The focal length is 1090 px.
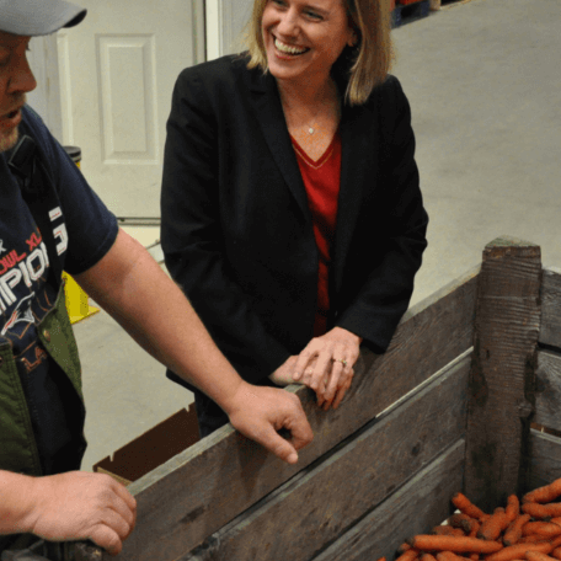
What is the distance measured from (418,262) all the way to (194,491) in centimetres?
79

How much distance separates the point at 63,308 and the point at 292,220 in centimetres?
61

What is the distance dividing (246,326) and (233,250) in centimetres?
16

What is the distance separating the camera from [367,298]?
2.13m

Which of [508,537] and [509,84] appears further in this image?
[509,84]

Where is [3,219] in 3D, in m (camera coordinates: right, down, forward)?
(-0.39, -0.08, 1.50)

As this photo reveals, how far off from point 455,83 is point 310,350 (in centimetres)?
670

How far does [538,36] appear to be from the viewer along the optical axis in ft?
32.2

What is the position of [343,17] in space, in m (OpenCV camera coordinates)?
(0.12, -0.50, 2.06)

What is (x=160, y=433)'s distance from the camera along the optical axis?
317 centimetres

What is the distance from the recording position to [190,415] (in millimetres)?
3263

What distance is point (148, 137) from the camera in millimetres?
5589

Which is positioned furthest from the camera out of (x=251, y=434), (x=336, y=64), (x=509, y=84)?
(x=509, y=84)

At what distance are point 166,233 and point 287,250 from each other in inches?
9.8

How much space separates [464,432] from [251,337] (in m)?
0.70

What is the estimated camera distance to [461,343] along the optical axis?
2439 millimetres

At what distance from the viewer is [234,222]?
2.13m

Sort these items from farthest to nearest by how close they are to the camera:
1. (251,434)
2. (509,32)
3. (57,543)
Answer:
(509,32) > (251,434) > (57,543)

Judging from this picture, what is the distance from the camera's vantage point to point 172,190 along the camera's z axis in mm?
2131

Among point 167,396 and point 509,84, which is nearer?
point 167,396

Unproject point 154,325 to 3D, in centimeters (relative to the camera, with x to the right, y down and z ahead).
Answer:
(-21, 7, 180)

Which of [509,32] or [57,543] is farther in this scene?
[509,32]

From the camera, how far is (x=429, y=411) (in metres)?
2.38
